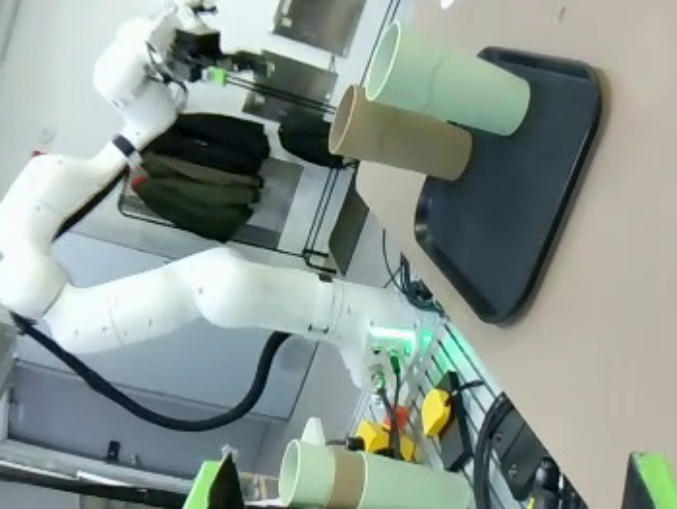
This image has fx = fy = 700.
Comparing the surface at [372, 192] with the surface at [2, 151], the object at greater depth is the surface at [2, 151].
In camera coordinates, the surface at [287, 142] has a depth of 4.33 meters.
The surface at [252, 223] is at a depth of 4.79 meters.
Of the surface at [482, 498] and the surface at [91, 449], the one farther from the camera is the surface at [91, 449].
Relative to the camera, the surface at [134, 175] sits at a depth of 4.24 meters.
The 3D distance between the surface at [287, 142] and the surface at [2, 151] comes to 1.93 meters.
